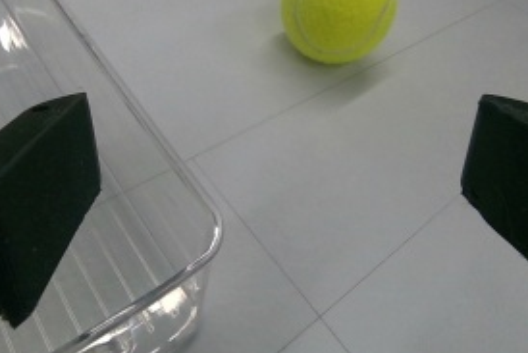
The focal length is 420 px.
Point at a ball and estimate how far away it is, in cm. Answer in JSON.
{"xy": [342, 0], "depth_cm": 21.5}
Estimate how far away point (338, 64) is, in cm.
26.4
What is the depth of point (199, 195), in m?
0.186
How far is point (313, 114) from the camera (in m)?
0.233
